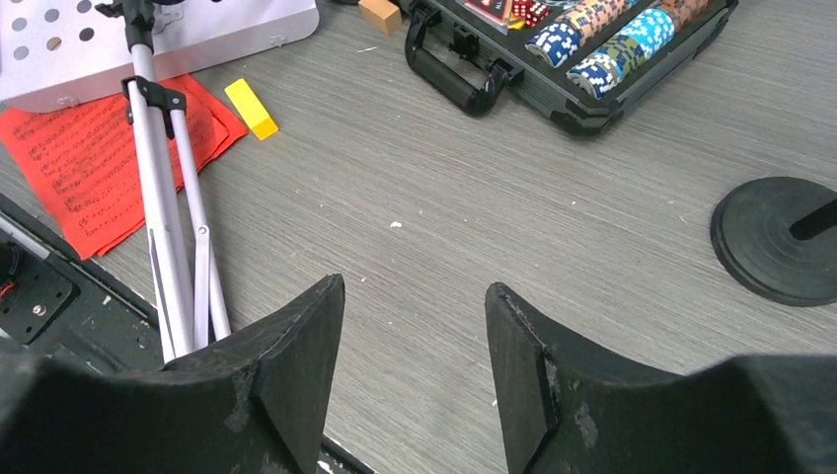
Which lateral direction should the black stand at (774, 217) be displaced in so that it is horizontally centred in the frame, the camera remaining stationary? left
Is the yellow block at (251, 109) farther left than the robot hand? yes
On the screen, to get to the black stand at (774, 217), which vertical direction does the yellow block at (251, 109) need to take? down
